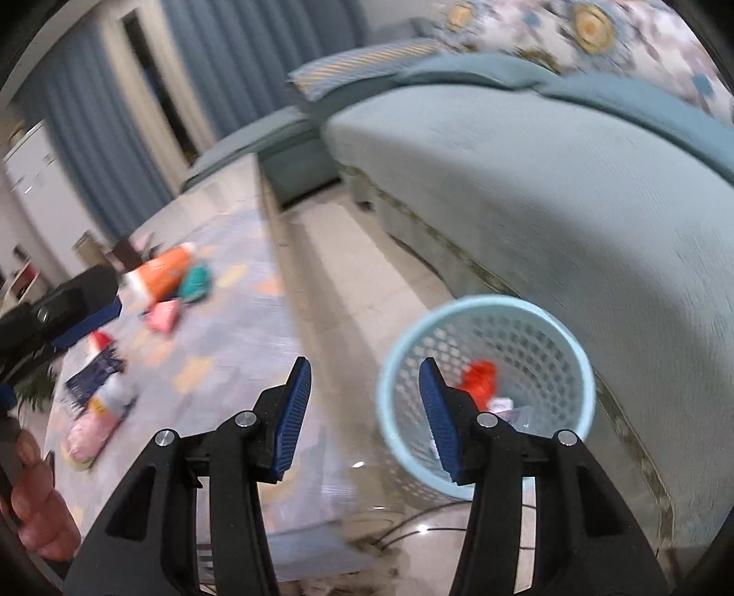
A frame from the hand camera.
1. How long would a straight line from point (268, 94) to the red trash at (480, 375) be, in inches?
93.3 inches.
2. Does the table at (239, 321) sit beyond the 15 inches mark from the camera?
No.
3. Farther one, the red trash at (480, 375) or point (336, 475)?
The red trash at (480, 375).
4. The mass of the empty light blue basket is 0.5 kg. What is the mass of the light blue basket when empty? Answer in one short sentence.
The empty light blue basket has a mass of 0.5 kg.
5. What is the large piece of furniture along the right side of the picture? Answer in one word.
Sofa
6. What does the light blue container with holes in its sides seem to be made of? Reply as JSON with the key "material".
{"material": "plastic"}
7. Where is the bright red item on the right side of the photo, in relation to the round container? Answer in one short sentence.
The bright red item is inside the round container.
